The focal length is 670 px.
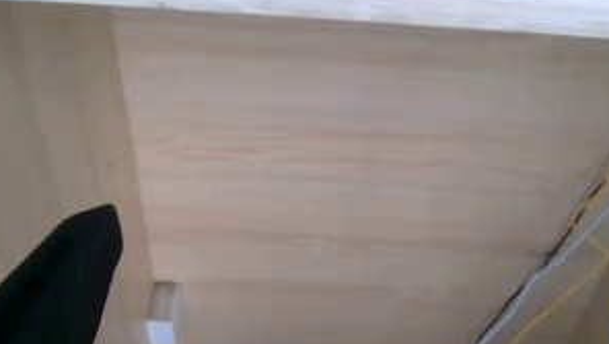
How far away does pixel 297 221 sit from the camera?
3.316 feet

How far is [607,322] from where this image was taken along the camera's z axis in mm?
1060

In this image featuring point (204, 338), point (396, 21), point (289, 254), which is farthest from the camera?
point (204, 338)

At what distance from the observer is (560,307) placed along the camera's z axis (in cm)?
112.8

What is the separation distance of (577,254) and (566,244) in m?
0.031

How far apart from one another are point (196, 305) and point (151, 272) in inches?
4.14

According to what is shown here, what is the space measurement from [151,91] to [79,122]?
185 mm

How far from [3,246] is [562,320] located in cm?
93.6

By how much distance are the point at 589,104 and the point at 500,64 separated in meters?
0.136

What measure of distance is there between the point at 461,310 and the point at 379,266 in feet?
0.596

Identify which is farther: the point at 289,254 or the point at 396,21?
the point at 289,254

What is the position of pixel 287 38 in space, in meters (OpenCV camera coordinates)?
(-0.018, -0.151, 0.830)

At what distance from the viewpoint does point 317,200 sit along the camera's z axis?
0.988 meters

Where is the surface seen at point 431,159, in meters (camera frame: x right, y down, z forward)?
(0.173, -0.013, 0.942)

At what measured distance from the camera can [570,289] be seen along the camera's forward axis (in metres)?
1.096

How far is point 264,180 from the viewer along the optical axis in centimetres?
96.2

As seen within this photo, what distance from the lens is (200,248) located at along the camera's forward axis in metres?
1.044

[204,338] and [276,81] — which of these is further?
[204,338]

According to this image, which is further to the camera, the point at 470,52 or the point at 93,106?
the point at 470,52

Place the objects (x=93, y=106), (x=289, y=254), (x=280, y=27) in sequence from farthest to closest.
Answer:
(x=289, y=254) → (x=280, y=27) → (x=93, y=106)

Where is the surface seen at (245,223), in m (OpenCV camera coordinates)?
(-0.083, 0.078, 1.013)

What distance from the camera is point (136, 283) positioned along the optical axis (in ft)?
3.186

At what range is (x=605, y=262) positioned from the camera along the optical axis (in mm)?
1056
